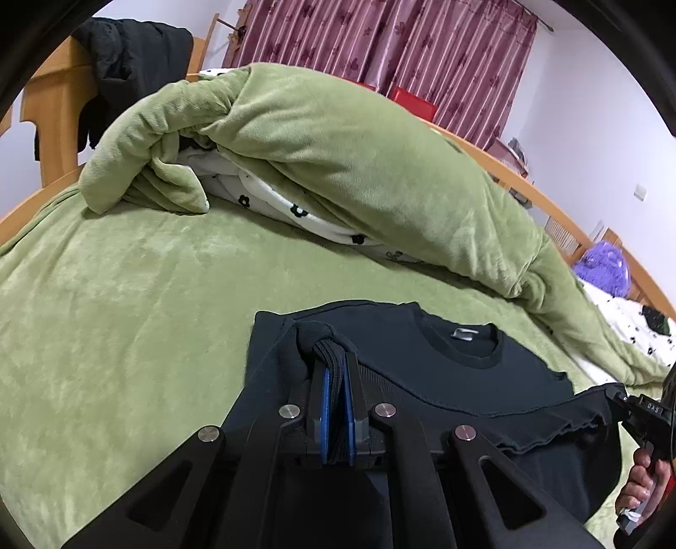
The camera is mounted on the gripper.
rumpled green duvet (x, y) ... (338, 148)
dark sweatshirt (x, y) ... (456, 375)
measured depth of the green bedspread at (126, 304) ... 22.1cm
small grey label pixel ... (462, 334)
